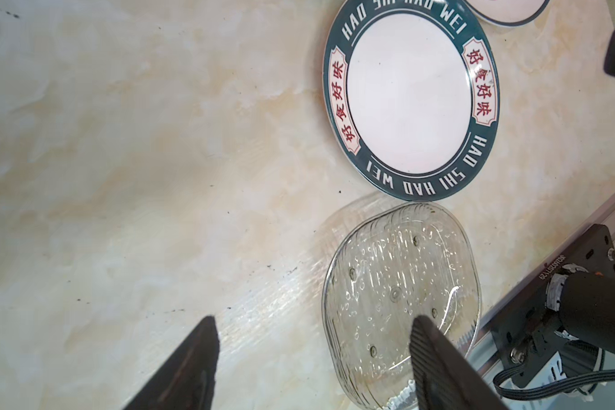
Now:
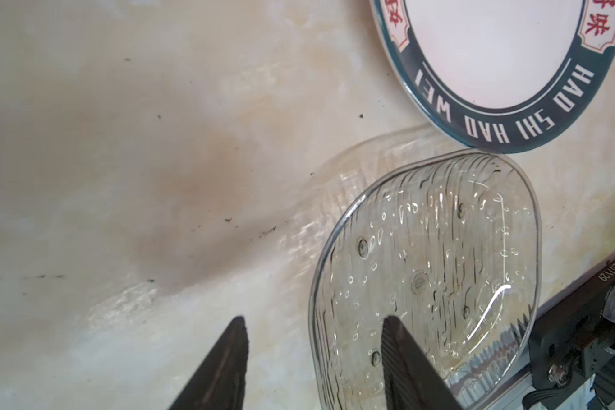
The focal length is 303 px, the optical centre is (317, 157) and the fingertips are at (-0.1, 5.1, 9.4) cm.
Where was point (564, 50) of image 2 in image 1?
[465, 128]
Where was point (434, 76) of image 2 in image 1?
[380, 162]
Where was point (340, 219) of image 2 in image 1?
[334, 256]
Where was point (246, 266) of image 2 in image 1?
[281, 293]
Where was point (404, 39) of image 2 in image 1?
[357, 146]
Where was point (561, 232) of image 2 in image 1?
[498, 246]
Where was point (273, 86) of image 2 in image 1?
[286, 185]
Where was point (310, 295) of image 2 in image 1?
[322, 309]
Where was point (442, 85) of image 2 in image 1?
[385, 166]
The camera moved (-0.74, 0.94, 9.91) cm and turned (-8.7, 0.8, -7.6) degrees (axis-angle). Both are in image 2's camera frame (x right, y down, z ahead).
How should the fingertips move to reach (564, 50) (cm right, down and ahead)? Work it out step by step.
In image 1: (465, 128)
Lens distortion: small
Without the rotation = (465, 128) rotated by (8.7, -0.8, 7.6) degrees = (469, 101)
Disparity in x = 469 - 564 = -95 px
Pixels from centre = 469 - 317 = 152 px
Depth = (focal length · move right - pixels from centre · move ahead) / disparity = (303 · (-0.74) - 152 · 9.91) / (-95) = (-224.22 - 1506.32) / (-95) = -1730.54 / (-95) = 18.2 cm
Right of the camera ≈ 14.9 cm
Down from the camera ≈ -6.0 cm
From the fingertips = (right, down, depth) - fingertips = (14.9, -6.0, 18.2) - (-0.1, 5.1, 9.4) = (15.0, -11.1, 8.8) cm
Between the fingers? no
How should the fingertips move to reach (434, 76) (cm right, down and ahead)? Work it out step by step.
In image 1: (380, 162)
Lens distortion: small
Without the rotation = (380, 162) rotated by (8.7, -0.8, 7.6) degrees = (378, 124)
Disparity in x = 378 - 434 = -56 px
Pixels from centre = 378 - 317 = 61 px
Depth = (focal length · move right - pixels from centre · move ahead) / disparity = (303 · (-0.74) - 61 · 9.91) / (-56) = (-224.22 - 604.51) / (-56) = -828.73 / (-56) = 14.8 cm
Right of the camera ≈ 5.8 cm
Down from the camera ≈ -3.7 cm
From the fingertips = (right, down, depth) - fingertips = (5.8, -3.7, 14.8) - (-0.1, 5.1, 9.4) = (5.9, -8.8, 5.4) cm
Between the fingers? no
